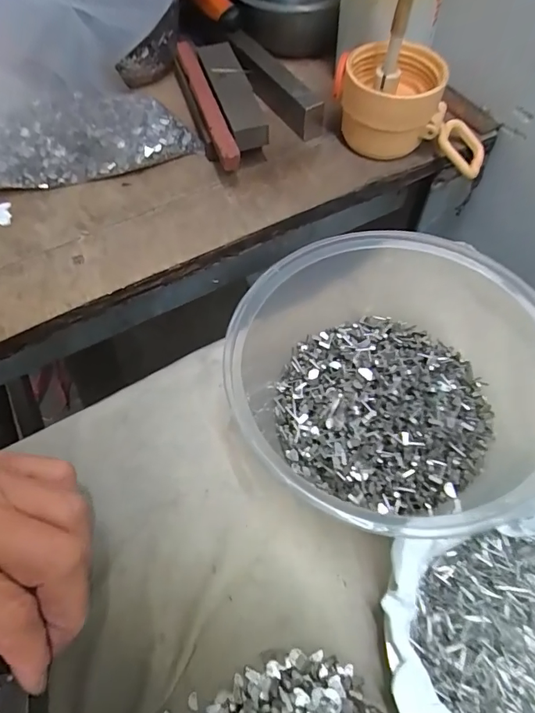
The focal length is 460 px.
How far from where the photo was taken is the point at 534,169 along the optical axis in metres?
0.32

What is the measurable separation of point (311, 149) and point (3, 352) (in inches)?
9.59

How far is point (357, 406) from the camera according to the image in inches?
8.83

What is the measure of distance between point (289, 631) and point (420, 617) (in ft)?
0.19

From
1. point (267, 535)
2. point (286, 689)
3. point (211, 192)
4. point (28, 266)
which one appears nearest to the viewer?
point (286, 689)

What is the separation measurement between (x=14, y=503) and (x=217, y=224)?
196 millimetres

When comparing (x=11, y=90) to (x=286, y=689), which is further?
(x=11, y=90)

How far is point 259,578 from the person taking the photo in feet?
0.69

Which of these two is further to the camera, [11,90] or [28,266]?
[11,90]

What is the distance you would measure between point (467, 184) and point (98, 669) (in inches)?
15.40

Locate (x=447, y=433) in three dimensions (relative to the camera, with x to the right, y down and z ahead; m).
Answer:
(0.085, 0.036, 0.215)

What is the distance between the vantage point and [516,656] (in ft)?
0.63

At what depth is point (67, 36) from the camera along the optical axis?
0.886ft

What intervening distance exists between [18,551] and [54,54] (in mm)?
293

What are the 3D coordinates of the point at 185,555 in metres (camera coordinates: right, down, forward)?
(-0.039, 0.094, 0.216)

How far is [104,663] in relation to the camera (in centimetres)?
19.8

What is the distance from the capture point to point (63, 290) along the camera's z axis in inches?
10.60

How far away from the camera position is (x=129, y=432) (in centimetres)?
25.4

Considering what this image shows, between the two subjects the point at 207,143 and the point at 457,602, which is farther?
the point at 207,143

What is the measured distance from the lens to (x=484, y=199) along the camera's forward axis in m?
0.37

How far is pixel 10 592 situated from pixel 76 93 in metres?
0.32

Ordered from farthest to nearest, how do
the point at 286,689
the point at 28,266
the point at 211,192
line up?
1. the point at 211,192
2. the point at 28,266
3. the point at 286,689

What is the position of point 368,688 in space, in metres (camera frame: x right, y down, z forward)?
(0.042, 0.138, 0.189)
